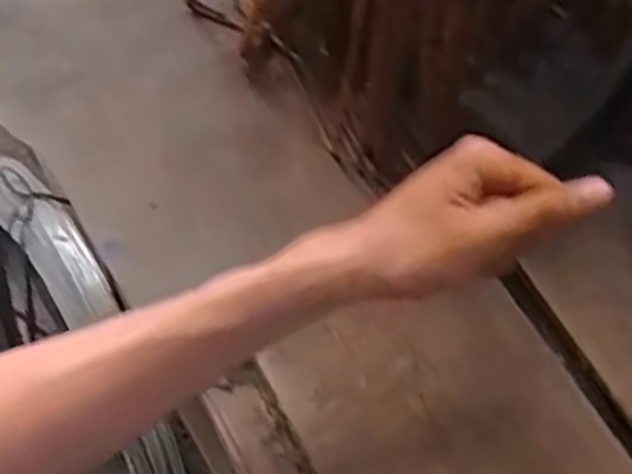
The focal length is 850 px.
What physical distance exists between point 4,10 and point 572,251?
1.474ft

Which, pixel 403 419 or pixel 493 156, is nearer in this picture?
pixel 493 156

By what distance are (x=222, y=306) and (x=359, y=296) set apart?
6.3 cm

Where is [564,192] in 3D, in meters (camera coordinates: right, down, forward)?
(0.112, -0.020, 0.379)

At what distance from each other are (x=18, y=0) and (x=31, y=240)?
42.9 centimetres

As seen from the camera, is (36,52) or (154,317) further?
(36,52)

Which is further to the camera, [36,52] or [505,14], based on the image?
[36,52]

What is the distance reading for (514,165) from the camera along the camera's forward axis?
39.4 cm

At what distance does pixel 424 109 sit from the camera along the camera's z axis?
560 mm

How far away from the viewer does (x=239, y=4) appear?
657 millimetres

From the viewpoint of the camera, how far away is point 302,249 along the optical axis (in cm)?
39.7

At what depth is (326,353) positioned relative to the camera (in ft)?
1.63

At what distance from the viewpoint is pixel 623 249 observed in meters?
0.54

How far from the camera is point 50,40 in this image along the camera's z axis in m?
0.63

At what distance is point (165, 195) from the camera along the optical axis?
57.2cm

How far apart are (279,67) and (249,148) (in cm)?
6.8

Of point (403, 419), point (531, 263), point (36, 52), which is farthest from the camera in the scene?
point (36, 52)

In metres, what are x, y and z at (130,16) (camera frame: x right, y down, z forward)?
(-0.138, -0.164, 0.638)

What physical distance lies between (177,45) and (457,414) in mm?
344

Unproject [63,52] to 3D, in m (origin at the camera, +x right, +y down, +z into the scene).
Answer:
(-0.186, -0.136, 0.633)

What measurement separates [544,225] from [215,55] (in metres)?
0.32

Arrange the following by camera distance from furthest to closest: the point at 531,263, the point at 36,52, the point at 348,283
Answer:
the point at 36,52 > the point at 531,263 > the point at 348,283

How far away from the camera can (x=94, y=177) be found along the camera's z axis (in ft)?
1.86
